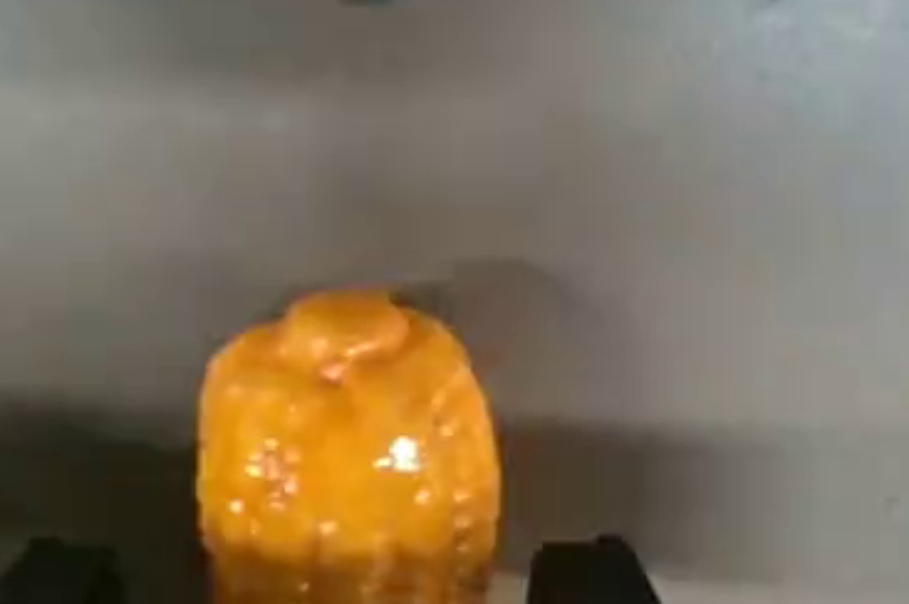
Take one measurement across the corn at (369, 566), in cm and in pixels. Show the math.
Actual size ≈ 4.2 cm
Endpoints: (209, 566), (491, 566)
Apparent size = 491 - 209 = 282 px
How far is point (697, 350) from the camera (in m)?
0.161
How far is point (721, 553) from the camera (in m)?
0.172
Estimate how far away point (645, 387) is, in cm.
16.4
